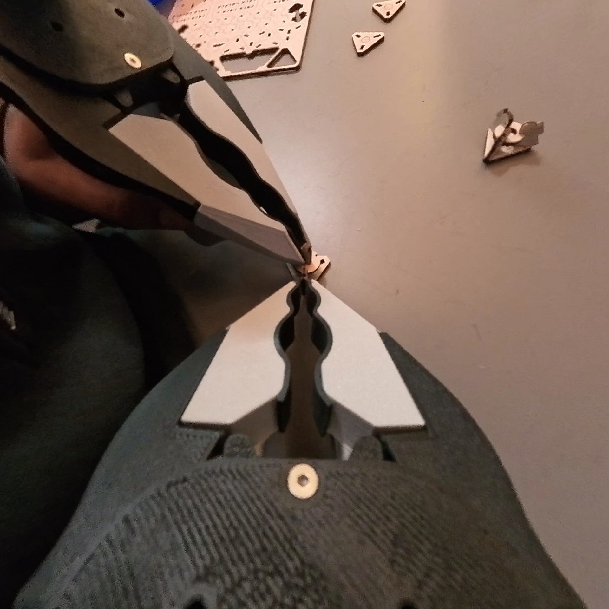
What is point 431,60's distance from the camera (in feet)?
0.694

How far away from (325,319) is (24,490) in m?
0.136

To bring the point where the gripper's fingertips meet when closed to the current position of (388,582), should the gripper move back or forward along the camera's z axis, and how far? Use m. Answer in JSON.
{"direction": "back", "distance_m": 0.114}

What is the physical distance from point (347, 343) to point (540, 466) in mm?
114

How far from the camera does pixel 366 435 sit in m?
0.065

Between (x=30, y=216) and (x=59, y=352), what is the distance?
0.083m

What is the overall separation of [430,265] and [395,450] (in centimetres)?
12.7

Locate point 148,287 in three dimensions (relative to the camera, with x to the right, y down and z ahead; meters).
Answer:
(-0.115, -0.012, 0.189)

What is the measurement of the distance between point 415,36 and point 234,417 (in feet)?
1.079

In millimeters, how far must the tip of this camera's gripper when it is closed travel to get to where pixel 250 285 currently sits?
43

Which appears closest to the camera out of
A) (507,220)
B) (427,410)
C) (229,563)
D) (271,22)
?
(229,563)

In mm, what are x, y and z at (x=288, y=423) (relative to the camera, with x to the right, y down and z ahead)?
(-9, 66, 142)

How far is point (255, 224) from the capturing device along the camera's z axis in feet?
0.428

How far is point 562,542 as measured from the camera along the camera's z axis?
0.107 meters

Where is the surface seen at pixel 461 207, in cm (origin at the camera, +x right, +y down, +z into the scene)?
(10.1, -6.3, 16.5)

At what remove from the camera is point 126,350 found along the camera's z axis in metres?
0.150

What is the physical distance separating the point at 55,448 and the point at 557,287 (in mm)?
258

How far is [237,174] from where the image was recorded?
146 millimetres

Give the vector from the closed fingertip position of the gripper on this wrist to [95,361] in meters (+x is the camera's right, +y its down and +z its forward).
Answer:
(-0.111, 0.045, -0.017)

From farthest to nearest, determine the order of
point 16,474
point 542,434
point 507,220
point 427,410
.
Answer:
point 507,220 → point 542,434 → point 16,474 → point 427,410

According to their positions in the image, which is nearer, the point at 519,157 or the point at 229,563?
the point at 229,563

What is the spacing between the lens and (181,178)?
4.39 inches

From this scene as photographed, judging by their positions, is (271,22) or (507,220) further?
(271,22)

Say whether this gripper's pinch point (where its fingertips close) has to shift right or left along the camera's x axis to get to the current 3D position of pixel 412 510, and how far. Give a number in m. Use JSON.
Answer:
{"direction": "right", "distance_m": 0.019}

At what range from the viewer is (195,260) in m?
0.190

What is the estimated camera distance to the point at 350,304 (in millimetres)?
158

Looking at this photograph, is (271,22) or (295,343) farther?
(271,22)
